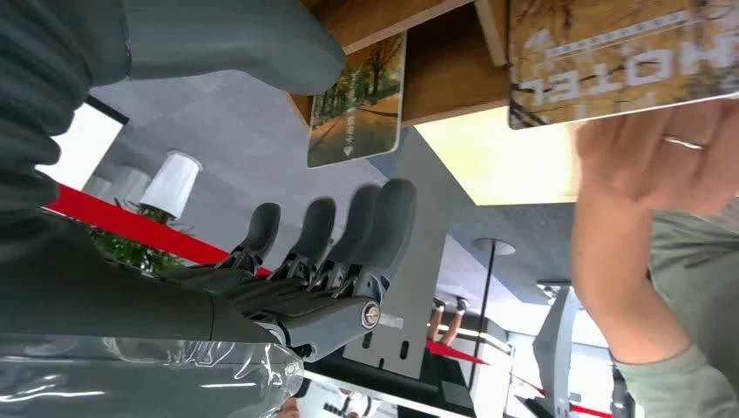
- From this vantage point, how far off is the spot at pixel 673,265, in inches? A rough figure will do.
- The spot at pixel 673,265 has a depth from the camera of 23 inches.
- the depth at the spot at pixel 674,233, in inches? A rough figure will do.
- Measured from the camera, the spot at pixel 674,233 is 24 inches away.
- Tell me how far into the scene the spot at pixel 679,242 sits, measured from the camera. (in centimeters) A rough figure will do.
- Seen from the camera, the spot at pixel 679,242 lies at a depth of 60 centimeters.
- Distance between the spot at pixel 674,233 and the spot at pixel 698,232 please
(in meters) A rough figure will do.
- Measured point to point, the spot at pixel 674,233 and the spot at pixel 698,232 are 0.03 meters apart.
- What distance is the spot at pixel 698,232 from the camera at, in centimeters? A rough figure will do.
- From the viewpoint of this photo, the spot at pixel 698,232 is 59 centimeters away.
